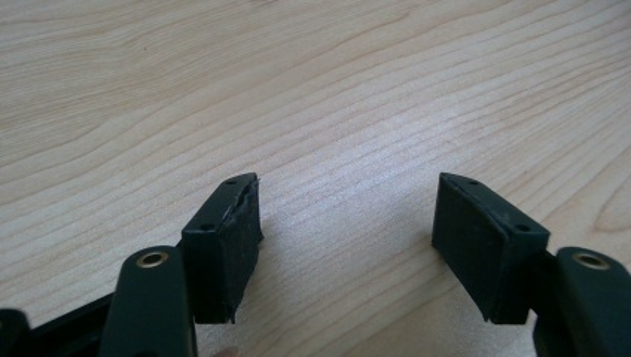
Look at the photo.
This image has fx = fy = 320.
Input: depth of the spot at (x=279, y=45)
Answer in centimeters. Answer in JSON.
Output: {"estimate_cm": 15.8}
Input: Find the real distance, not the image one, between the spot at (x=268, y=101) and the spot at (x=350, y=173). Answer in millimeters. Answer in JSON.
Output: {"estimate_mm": 49}
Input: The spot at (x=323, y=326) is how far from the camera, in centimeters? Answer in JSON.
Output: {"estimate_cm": 9.4}
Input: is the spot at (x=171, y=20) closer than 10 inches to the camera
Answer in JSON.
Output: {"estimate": true}
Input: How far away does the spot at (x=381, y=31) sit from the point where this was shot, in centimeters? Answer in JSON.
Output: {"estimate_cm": 16.2}
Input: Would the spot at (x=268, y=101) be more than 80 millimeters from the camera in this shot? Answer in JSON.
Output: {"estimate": true}
